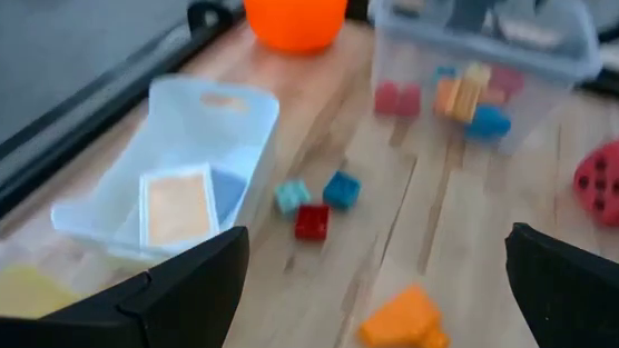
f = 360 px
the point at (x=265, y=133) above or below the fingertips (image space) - Above
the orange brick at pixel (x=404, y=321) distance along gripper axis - 14 cm
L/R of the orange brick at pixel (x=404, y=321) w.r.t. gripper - Right
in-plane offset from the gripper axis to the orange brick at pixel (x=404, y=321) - Right by 4 cm / down by 16 cm
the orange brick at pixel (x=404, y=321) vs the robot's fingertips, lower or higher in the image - Lower
